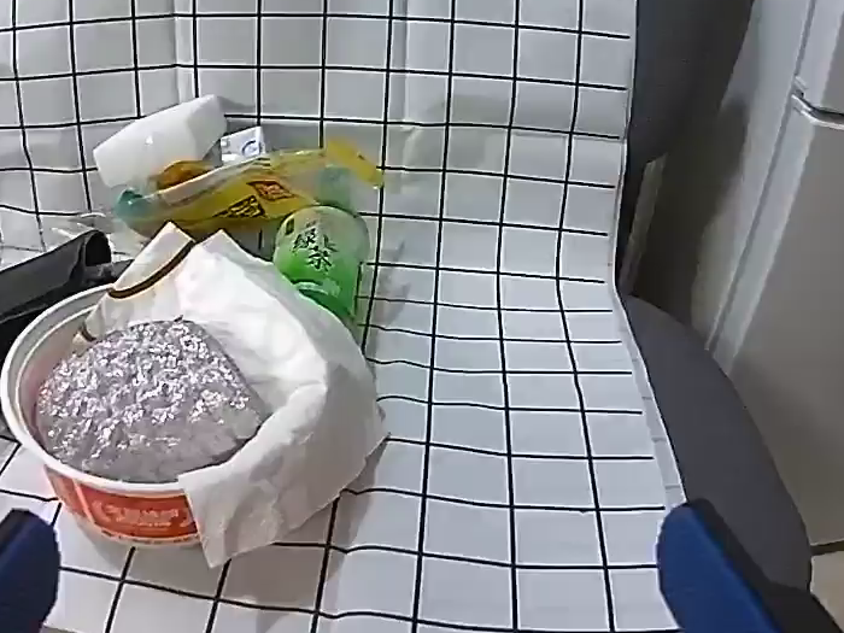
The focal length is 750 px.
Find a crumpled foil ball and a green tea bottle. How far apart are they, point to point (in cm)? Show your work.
Crumpled foil ball: at (147, 411), depth ≈ 32.7 cm
Green tea bottle: at (322, 248), depth ≈ 46.9 cm
Offset across the image ≈ 11.3 cm
Depth offset = 46.9 − 32.7 = 14.2 cm
Total distance = √(offset across the image² + depth offset²) = √(11.3² + 14.2²) = 18.1 cm
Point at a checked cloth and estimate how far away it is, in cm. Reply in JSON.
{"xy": [479, 466], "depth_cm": 40.5}
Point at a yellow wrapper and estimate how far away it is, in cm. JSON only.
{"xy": [256, 194], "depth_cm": 48.6}
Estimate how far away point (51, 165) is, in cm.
54.6
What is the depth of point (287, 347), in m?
0.35
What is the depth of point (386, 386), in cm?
46.0
